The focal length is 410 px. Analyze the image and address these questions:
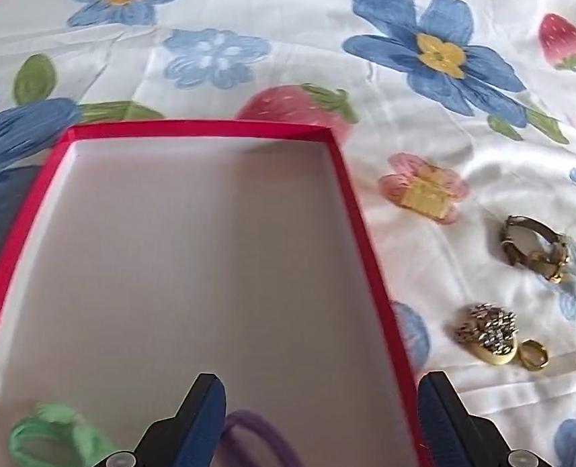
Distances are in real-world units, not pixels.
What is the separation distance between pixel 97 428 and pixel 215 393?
0.106 m

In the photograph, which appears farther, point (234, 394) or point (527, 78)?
point (527, 78)

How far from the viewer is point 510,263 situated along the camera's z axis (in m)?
0.288

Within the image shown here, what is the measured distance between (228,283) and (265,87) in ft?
0.800

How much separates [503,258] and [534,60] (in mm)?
501

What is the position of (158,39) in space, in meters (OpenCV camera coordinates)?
(-0.141, -0.210, 0.398)

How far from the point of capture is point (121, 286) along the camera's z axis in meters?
0.228

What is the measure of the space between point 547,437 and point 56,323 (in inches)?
11.19

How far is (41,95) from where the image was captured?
33.9cm

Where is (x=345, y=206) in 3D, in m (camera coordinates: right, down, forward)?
(0.038, -0.018, 0.276)

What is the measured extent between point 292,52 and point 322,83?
0.062 meters

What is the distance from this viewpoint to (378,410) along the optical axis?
0.613 ft

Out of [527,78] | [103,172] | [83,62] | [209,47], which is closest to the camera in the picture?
[103,172]

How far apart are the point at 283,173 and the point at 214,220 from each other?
7.0 cm

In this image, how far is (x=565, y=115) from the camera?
543mm

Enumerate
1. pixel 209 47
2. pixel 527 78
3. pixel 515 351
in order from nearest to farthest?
pixel 515 351 < pixel 209 47 < pixel 527 78

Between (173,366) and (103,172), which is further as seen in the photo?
(103,172)

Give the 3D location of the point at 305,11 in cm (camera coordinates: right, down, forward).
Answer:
(1.7, -29.3, 49.2)

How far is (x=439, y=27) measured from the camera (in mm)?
540

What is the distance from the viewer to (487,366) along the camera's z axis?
0.218m

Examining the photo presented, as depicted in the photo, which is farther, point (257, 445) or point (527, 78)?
point (527, 78)

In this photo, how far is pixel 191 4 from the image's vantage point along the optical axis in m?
0.441

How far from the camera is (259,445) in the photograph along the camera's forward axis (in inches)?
6.57
